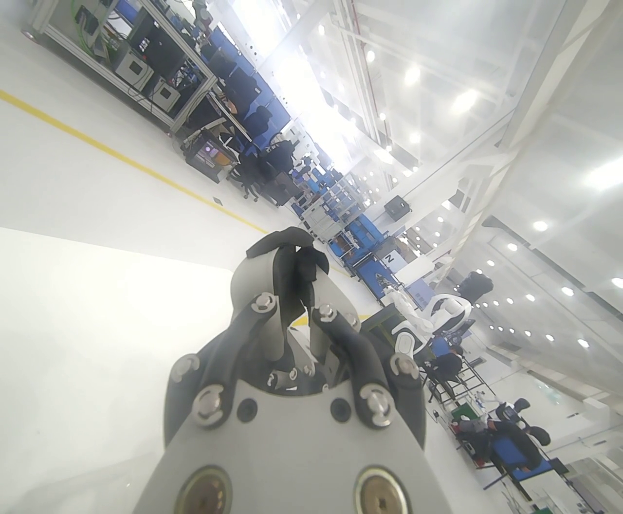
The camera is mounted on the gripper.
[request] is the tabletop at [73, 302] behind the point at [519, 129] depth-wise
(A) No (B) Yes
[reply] A
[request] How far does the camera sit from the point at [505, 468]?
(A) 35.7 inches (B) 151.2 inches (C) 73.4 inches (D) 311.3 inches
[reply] B
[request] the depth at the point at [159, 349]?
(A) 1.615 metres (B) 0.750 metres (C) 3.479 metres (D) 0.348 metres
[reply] D
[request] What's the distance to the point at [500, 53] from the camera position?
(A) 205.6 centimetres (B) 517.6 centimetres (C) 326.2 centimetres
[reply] B
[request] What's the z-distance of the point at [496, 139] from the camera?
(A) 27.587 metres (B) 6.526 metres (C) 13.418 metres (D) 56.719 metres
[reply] B
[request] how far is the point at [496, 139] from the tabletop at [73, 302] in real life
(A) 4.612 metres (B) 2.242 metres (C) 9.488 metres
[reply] C
